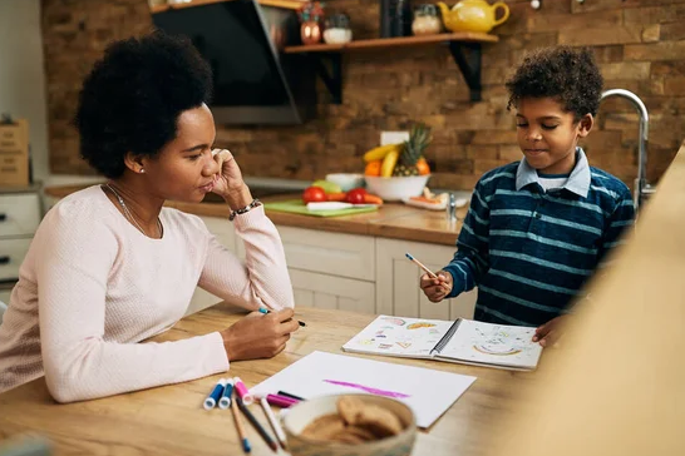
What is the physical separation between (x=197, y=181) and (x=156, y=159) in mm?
90

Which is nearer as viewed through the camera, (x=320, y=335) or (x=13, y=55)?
(x=320, y=335)

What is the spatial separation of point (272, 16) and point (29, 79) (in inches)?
92.6

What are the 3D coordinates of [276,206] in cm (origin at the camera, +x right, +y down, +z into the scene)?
(-27, -9, 290)

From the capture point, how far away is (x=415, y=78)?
10.2 feet

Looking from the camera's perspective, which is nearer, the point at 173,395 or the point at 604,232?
the point at 173,395

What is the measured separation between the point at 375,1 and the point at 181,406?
253 cm

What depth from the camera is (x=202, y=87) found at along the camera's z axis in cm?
138

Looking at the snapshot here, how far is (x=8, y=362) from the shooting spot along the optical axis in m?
1.35

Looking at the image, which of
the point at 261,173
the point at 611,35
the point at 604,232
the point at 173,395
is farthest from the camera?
the point at 261,173

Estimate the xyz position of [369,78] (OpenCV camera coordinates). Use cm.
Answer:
(13, -70, 328)

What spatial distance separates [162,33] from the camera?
1424mm

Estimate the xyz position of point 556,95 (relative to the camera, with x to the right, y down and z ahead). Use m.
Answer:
(0.50, -0.31, 1.66)

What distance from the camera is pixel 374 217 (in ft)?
8.66

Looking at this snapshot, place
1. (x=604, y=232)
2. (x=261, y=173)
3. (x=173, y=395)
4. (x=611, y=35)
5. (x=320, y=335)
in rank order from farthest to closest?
(x=261, y=173) → (x=611, y=35) → (x=604, y=232) → (x=320, y=335) → (x=173, y=395)

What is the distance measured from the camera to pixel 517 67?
1.77 m

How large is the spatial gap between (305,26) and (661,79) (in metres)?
1.54

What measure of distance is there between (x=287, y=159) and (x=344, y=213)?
1.04 meters

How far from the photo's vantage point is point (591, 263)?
1647 mm

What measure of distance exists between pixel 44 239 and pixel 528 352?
856mm

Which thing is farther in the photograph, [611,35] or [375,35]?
[375,35]

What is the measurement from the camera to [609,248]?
64.1 inches

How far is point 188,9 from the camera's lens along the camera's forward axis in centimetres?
341
